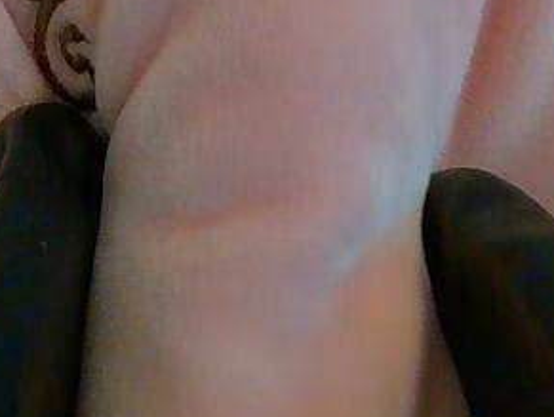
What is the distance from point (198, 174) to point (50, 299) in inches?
0.73

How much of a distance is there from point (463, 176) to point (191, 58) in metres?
0.04

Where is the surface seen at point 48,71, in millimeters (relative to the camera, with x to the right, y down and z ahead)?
(-29, -17, 94)

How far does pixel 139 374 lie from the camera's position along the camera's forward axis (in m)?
0.07

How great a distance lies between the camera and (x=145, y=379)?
72mm

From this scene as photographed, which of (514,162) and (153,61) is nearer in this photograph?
(153,61)

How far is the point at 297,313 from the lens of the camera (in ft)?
0.25

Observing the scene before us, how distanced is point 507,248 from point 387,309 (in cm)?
1.3

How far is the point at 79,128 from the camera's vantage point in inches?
3.47

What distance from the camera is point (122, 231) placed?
78mm

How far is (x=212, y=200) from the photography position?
0.07 metres

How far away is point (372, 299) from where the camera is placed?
0.266 feet

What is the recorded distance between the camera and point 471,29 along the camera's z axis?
0.09 m

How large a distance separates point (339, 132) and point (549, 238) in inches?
0.89

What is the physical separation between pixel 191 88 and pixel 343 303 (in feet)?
0.09

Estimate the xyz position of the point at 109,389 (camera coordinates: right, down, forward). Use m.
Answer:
(-0.016, 0.017, 0.073)

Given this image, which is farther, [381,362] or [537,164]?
[537,164]

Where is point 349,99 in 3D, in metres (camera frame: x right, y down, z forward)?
(0.007, -0.011, 0.076)

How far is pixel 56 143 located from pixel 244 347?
31 mm

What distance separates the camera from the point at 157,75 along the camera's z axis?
0.256 feet
